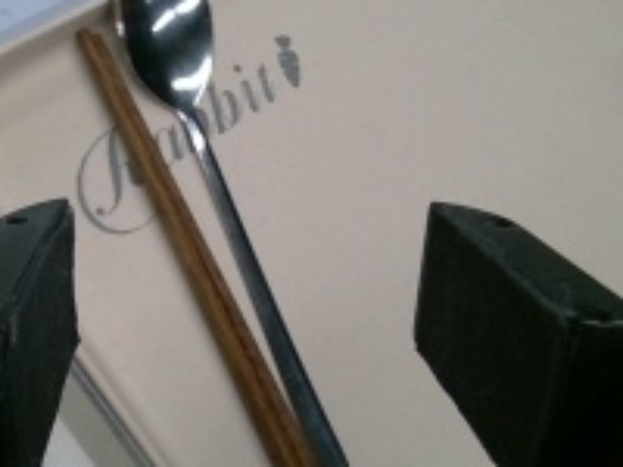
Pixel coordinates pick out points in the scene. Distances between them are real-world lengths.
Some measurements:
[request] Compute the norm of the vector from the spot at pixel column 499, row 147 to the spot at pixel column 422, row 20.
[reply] 0.061 meters
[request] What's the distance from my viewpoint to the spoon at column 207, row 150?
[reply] 0.226 meters
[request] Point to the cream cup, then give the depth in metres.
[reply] There isn't a cream cup in this view.
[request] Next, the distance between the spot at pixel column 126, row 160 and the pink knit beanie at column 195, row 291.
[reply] I don't see the pink knit beanie anywhere in the frame.
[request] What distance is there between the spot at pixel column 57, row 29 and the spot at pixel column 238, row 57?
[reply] 0.066 meters
